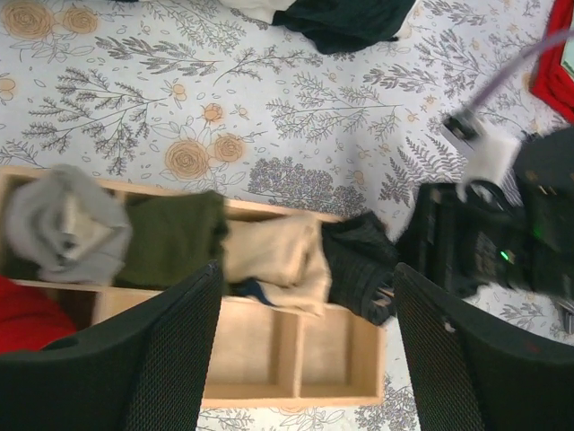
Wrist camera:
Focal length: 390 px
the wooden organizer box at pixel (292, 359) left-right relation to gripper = left
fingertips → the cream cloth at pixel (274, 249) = 15.2 cm
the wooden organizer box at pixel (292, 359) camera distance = 32.0 cm
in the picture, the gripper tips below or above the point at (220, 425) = above
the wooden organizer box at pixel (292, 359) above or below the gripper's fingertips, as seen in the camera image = below
